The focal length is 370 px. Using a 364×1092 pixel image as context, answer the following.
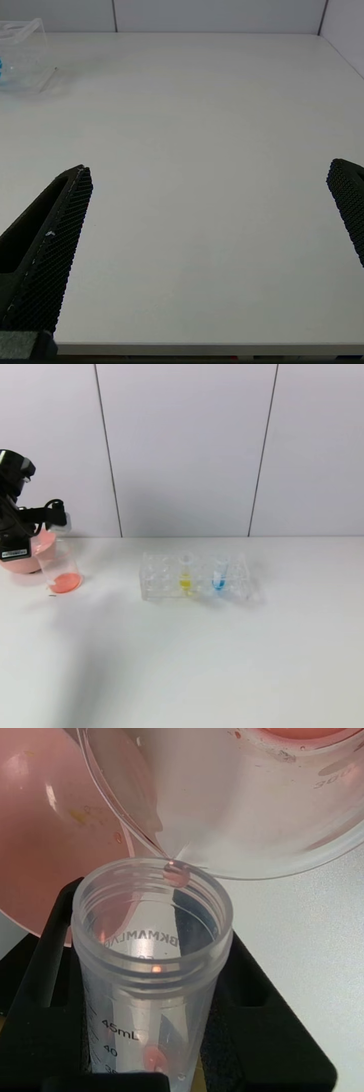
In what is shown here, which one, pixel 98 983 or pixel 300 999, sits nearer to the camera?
pixel 98 983

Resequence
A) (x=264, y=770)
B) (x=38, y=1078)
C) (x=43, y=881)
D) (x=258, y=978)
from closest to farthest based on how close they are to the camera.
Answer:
1. (x=38, y=1078)
2. (x=258, y=978)
3. (x=264, y=770)
4. (x=43, y=881)

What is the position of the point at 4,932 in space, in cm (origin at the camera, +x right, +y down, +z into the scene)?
(-32.4, 4.1, 63.6)

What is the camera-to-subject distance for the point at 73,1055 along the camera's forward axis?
6.5 centimetres

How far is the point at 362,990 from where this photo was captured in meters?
0.257

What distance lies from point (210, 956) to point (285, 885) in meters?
0.164

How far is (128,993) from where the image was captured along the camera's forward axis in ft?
0.256

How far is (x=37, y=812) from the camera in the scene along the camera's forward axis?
0.817 ft

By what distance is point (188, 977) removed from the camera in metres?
0.078

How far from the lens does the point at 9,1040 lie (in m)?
0.065

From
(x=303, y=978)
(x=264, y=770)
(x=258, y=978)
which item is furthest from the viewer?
(x=303, y=978)

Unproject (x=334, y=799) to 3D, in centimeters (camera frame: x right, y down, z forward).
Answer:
(7.0, -5.3, 19.3)

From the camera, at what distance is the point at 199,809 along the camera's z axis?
0.738ft

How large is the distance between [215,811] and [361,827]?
0.457 ft

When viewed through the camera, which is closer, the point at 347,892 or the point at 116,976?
the point at 116,976

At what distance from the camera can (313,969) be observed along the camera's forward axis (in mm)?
263

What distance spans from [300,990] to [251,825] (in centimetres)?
12.8

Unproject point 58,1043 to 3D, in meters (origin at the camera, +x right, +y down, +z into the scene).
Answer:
(-0.023, 0.025, 0.067)

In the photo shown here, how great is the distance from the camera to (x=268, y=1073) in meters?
0.069

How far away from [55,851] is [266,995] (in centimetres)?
21.4

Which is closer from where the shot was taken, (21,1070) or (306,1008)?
(21,1070)

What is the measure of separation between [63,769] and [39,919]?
101mm

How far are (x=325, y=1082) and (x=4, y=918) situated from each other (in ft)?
2.061
